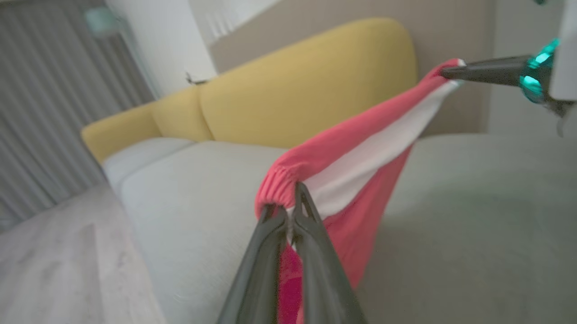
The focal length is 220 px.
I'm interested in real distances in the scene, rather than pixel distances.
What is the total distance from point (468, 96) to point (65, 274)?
1991 mm

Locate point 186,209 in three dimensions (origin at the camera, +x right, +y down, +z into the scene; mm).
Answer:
(-270, 102, 581)

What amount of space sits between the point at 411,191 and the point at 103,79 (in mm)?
3486

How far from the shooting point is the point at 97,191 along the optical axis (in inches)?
90.69

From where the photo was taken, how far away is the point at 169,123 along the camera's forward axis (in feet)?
6.238

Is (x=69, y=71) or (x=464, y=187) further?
(x=69, y=71)

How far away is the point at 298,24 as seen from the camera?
97.0 centimetres

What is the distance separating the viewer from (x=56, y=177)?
239.1 centimetres

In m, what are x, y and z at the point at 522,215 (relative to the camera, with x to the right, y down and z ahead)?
(0.297, 0.056, 0.265)

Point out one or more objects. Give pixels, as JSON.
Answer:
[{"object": "red garment", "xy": [355, 153]}]

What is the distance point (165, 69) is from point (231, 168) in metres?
2.081

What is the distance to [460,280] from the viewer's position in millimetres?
223

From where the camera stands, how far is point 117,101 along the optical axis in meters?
2.699

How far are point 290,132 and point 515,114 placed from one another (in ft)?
2.839

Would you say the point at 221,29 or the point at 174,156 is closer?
the point at 174,156

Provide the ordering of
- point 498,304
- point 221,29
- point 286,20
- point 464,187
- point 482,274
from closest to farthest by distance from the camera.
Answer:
point 498,304 → point 482,274 → point 464,187 → point 286,20 → point 221,29

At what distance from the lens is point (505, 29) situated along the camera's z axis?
0.712 metres

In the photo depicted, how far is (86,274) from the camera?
1064 mm
